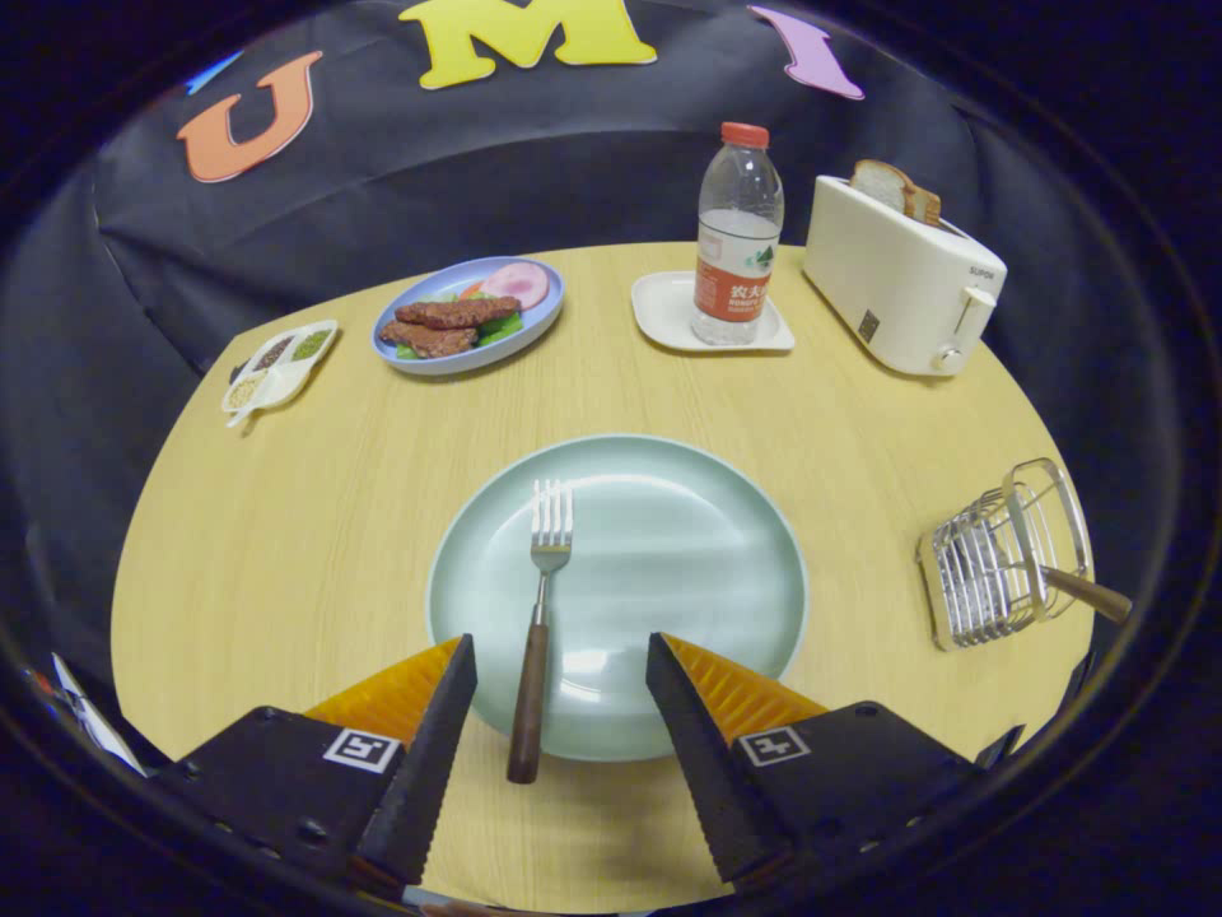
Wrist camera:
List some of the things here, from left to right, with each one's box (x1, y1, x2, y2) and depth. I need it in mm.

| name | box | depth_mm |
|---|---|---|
| blue oval plate | [370, 256, 564, 376] | 427 |
| brown grilled meat | [379, 321, 477, 359] | 338 |
| brown grilled meat | [396, 297, 521, 329] | 349 |
| light green plate | [426, 436, 808, 762] | 235 |
| fork with wooden handle | [507, 480, 573, 785] | 249 |
| white square plate | [631, 271, 796, 352] | 368 |
| plastic water bottle | [691, 122, 784, 345] | 196 |

